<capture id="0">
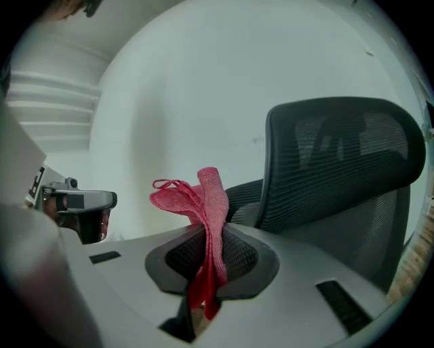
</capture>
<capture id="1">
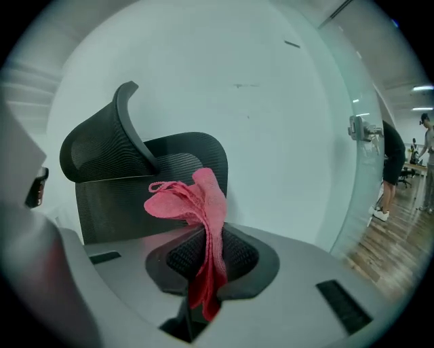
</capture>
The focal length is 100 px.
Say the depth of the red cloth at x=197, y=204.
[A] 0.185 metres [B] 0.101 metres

B

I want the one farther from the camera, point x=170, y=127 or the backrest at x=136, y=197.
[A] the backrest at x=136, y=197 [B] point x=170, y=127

B

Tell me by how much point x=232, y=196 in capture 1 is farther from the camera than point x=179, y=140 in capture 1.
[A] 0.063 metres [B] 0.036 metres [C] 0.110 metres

C

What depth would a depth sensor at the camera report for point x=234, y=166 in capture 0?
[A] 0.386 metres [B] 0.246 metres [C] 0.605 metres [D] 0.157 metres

B

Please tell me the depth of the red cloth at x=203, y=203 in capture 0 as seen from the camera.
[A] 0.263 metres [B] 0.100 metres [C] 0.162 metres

B

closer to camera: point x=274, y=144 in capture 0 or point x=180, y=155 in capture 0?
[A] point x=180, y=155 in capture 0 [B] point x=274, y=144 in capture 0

B

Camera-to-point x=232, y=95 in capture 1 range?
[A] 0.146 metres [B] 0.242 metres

B

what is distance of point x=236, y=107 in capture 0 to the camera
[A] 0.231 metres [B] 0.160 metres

A

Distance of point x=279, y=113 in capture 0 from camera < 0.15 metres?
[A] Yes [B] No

A

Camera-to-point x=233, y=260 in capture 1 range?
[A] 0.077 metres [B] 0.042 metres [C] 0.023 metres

A

